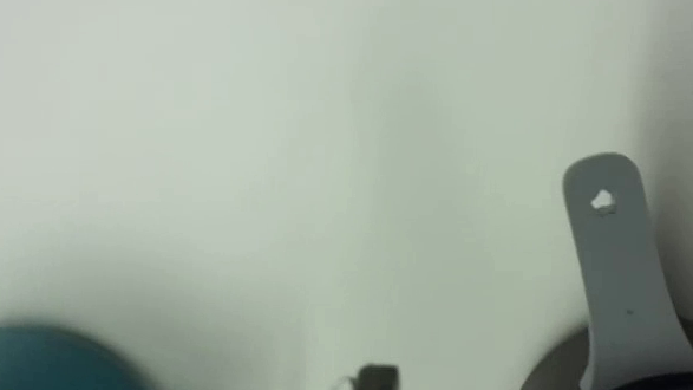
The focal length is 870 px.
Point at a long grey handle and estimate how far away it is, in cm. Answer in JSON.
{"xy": [628, 293], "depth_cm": 26.7}
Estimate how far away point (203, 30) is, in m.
0.312
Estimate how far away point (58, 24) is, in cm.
31.2
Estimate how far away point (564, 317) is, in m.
0.345
